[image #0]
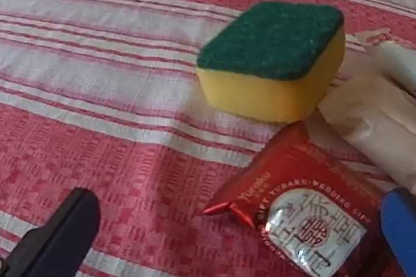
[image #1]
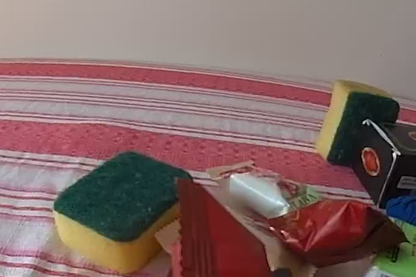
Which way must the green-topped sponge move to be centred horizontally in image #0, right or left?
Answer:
left
